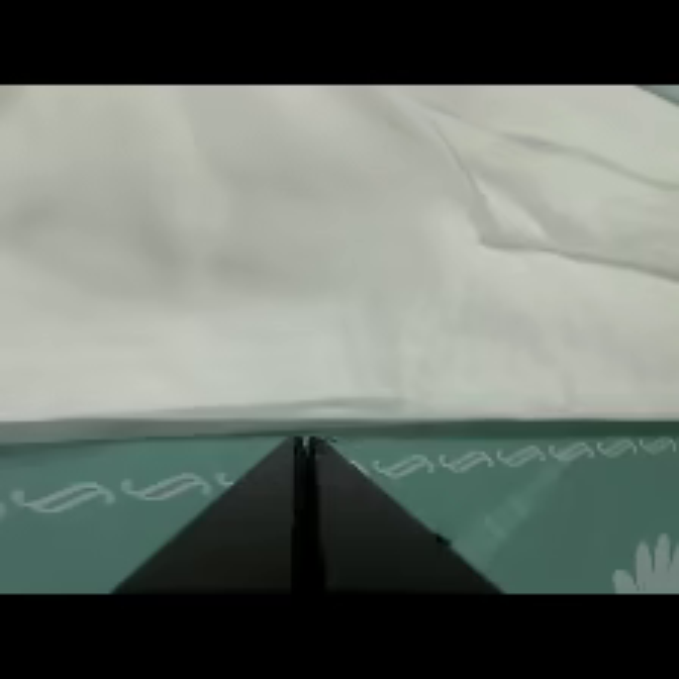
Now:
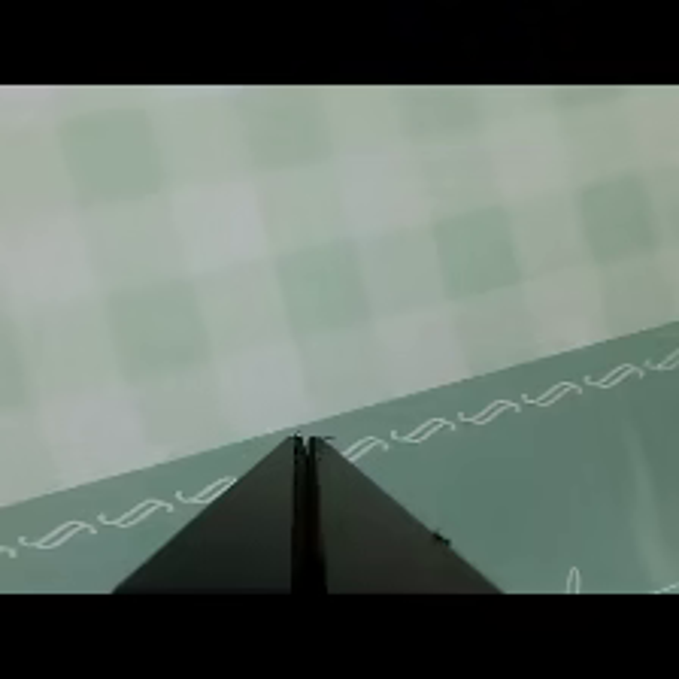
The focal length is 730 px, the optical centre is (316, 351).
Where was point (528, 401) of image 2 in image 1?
[500, 459]
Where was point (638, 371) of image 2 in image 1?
[589, 452]
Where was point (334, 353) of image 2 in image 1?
[341, 354]
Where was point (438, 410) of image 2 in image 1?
[422, 447]
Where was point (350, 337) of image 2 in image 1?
[360, 342]
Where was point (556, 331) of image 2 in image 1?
[537, 394]
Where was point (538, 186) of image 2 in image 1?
[553, 243]
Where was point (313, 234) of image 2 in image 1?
[352, 214]
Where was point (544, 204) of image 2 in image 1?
[554, 263]
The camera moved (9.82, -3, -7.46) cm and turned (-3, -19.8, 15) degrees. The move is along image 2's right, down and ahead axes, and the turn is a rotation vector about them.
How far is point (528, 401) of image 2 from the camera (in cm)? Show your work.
In image 1: (500, 459)
Lens distortion: small
Without the rotation = (500, 459) rotated by (3, 19.8, -15) degrees = (825, 339)
Shift in x = 825 - 528 = 297 px
Pixels from centre = 825 - 316 = 509 px
Depth = (focal length * move right - pixels from centre * move ahead) / shift = (730 * 9.82 - 509 * (-7.46)) / 297 = (7168.6 - (-3797.14)) / 297 = 10965.74 / 297 = 36.9 cm
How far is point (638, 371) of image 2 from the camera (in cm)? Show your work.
In image 1: (589, 452)
Lens distortion: small
Without the rotation = (589, 452) rotated by (3, 19.8, -15) degrees = (948, 303)
Shift in x = 948 - 638 = 310 px
Pixels from centre = 948 - 316 = 632 px
Depth = (focal length * move right - pixels from centre * move ahead) / shift = (730 * 9.82 - 632 * (-7.46)) / 310 = (7168.6 - (-4714.72)) / 310 = 11883.32 / 310 = 38.3 cm
